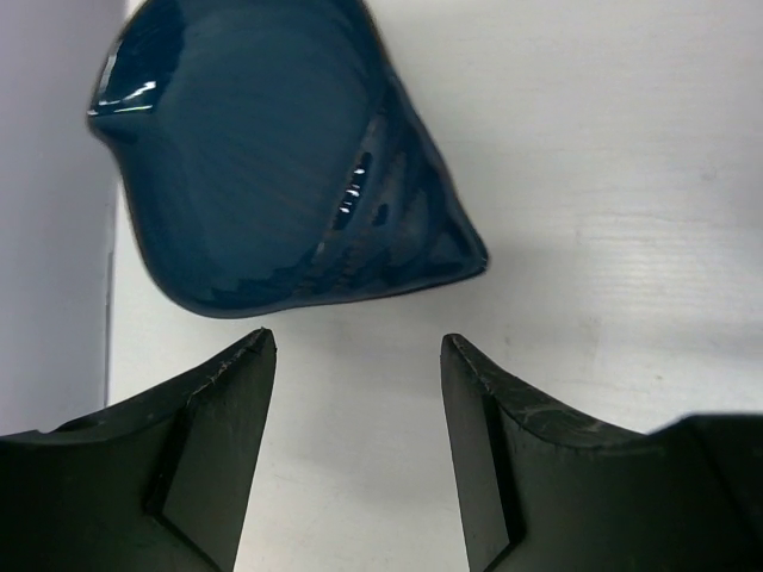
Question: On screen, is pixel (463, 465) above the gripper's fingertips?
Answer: No.

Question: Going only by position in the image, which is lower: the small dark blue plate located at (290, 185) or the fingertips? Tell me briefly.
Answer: The fingertips are lower in the image.

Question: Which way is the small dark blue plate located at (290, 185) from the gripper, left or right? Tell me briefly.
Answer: Pretty sure it's left.

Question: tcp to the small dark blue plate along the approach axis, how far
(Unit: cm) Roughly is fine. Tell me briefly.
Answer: Roughly 8 cm ahead of the tips.

